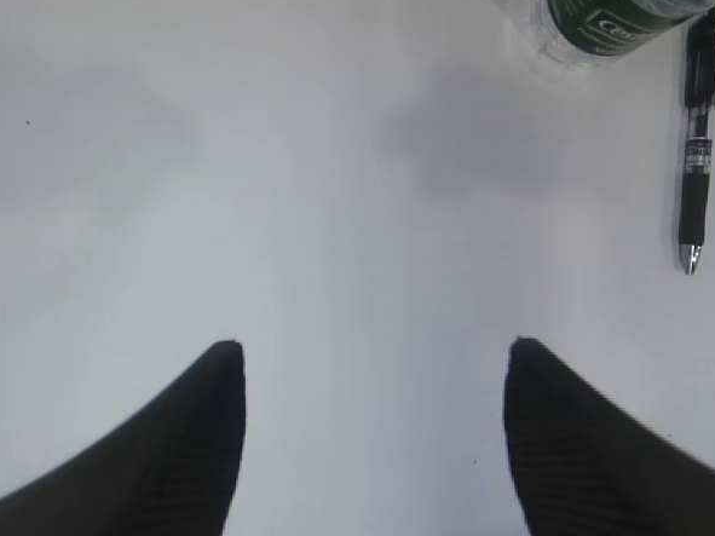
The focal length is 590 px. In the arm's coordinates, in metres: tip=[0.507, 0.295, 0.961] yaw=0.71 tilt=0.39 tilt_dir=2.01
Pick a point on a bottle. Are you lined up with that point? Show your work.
Bottle: pixel (601, 4)
Going straight down, the gripper lands at: (330, 290)
Gap right in the picture ≈ 0.111 m
Gap up in the picture ≈ 0.128 m
Picture right, in the arm's axes = (cos(yaw), sin(yaw)) = (cos(0.71), sin(0.71)) = (0.758, 0.652)
Picture up, in the arm's axes = (-sin(yaw), cos(yaw)) = (-0.652, 0.758)
Move = gap right × picture right + gap up × picture up = 0.111 × (0.758, 0.652) + 0.128 × (-0.652, 0.758) = (0.001, 0.169) m
Goal = tip + move = (0.507, 0.295) + (0.001, 0.169) = (0.508, 0.464) m
Distance to move = √(0.001² + 0.169²) = 0.169 m
Lined up (within 0.02 m)? 0.169 ≥ 0.02, so no
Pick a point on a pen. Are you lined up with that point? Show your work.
Pen: pixel (704, 40)
Going straight down, the gripper lands at: (330, 290)
Gap right in the picture ≈ 0.198 m
Gap up in the picture ≈ 0.133 m
Picture right, in the arm's axes = (cos(yaw), sin(yaw)) = (cos(0.71), sin(0.71)) = (0.758, 0.652)
Picture up, in the arm's axes = (-sin(yaw), cos(yaw)) = (-0.652, 0.758)
Move = gap right × picture right + gap up × picture up = 0.198 × (0.758, 0.652) + 0.133 × (-0.652, 0.758) = (0.063, 0.230) m
Goal = tip + move = (0.507, 0.295) + (0.063, 0.230) = (0.570, 0.525) m
Distance to move = √(0.063² + 0.230²) = 0.238 m
Lined up (within 0.02 m)? 0.238 ≥ 0.02, so no
